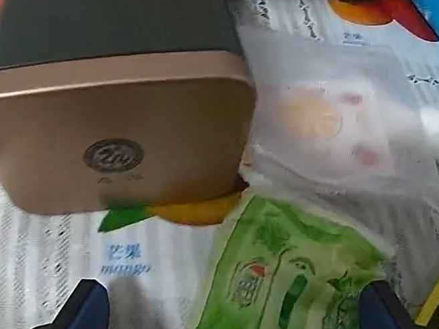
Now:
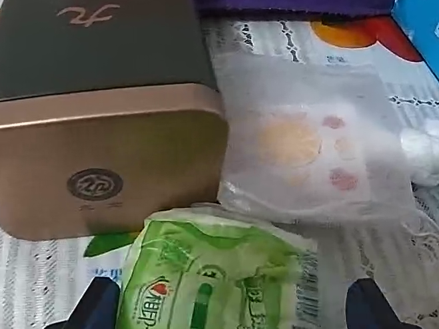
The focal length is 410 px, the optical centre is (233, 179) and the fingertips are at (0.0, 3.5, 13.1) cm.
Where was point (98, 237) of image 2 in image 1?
[114, 211]
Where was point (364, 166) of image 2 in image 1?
[385, 141]
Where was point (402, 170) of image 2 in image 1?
[423, 146]
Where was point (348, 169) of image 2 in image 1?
[369, 145]
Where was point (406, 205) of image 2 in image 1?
[428, 182]
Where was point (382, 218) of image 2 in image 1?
[405, 194]
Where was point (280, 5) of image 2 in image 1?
out of view
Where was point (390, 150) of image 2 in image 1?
[410, 126]
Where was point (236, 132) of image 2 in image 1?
[256, 105]
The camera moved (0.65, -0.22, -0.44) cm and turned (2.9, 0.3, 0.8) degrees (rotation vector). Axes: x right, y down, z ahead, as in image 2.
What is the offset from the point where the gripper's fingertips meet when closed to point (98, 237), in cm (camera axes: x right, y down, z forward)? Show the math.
Same point in image 1: (114, 211)
Lens distortion: too large to triangulate
Estimated depth ≈ 14.6 cm
Right of the camera ≈ -5.0 cm
Down from the camera ≈ 2.2 cm
Offset = (right, down, depth) - fingertips = (-5.0, 2.2, 14.6) - (0.0, 3.5, 13.1) = (-5.0, -1.3, 1.5) cm
Between the fingers? no
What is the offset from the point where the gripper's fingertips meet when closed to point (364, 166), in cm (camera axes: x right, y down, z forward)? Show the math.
Same point in image 1: (385, 141)
Lens distortion: too large to triangulate
Estimated depth ≈ 16.1 cm
Right of the camera ≈ 5.3 cm
Down from the camera ≈ -0.6 cm
Offset = (right, down, depth) - fingertips = (5.3, -0.6, 16.1) - (0.0, 3.5, 13.1) = (5.3, -4.1, 3.0) cm
Between the fingers? no
